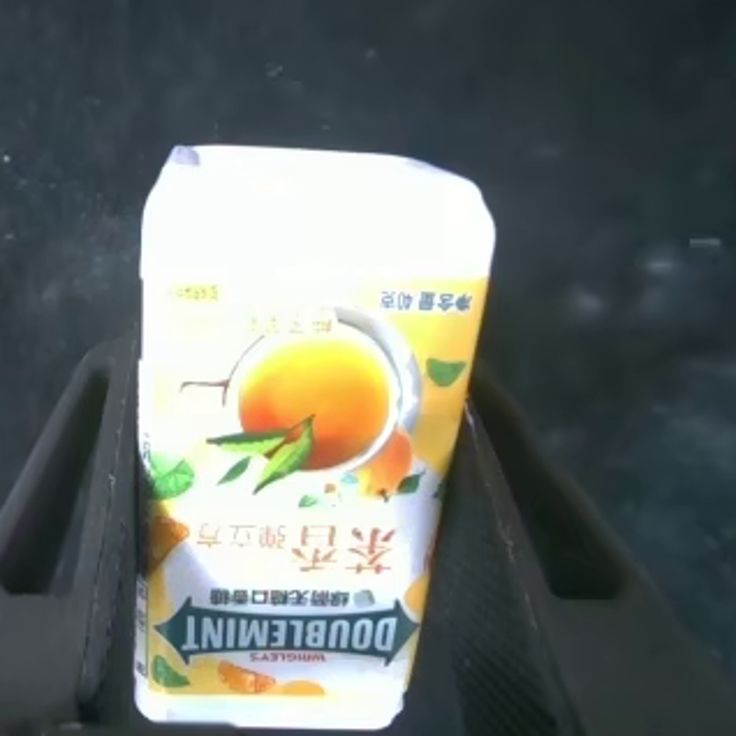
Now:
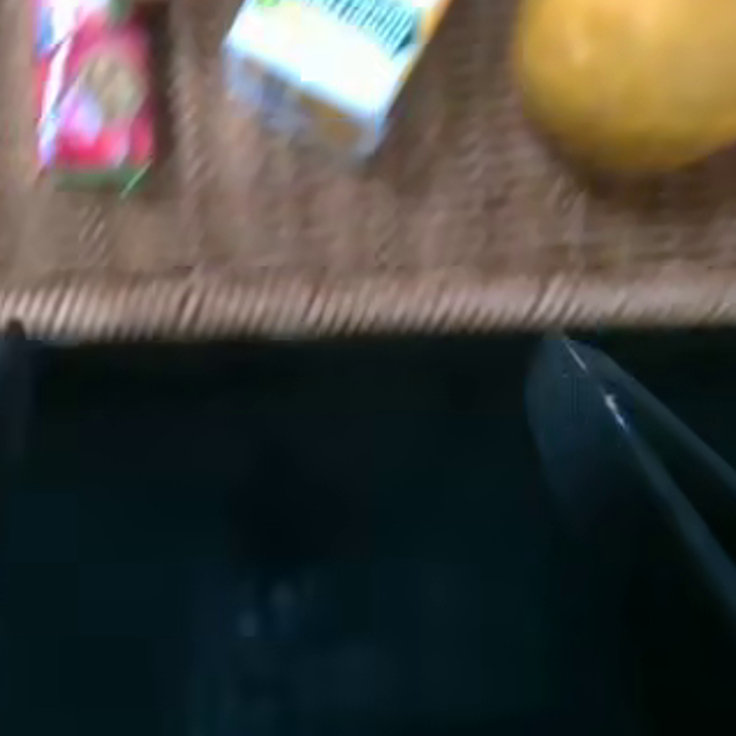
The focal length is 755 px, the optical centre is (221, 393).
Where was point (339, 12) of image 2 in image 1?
out of view
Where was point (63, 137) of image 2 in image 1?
out of view
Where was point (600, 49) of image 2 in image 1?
out of view
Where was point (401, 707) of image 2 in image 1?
out of view
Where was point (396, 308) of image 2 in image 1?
out of view
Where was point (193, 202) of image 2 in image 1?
out of view
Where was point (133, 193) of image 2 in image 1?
out of view
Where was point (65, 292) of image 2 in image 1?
out of view
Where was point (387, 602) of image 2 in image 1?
out of view
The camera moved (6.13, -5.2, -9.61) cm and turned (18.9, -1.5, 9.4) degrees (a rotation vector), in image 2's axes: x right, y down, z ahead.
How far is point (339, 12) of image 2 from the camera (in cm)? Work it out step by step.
Same point in image 1: out of view, so can't triangulate
Depth by eye: about 16.6 cm
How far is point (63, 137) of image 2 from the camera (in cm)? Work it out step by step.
Same point in image 1: out of view, so can't triangulate
Depth by eye: about 19.5 cm
